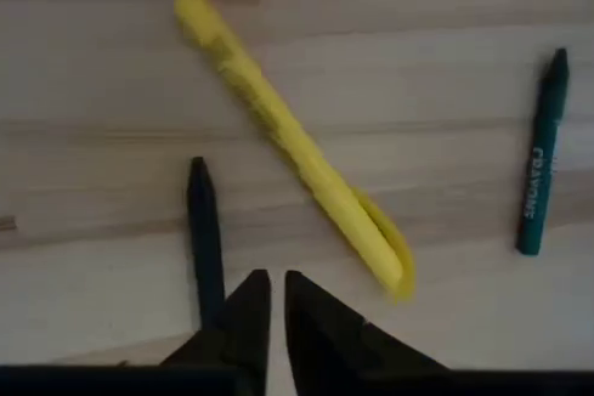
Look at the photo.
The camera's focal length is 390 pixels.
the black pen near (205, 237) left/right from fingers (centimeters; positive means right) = -2.3
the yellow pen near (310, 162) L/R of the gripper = right
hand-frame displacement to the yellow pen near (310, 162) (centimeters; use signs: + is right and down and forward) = [1.2, -2.9, 3.7]
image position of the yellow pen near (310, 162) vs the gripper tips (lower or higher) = higher
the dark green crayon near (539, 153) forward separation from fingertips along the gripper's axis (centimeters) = 7.0
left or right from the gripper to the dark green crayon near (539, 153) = right
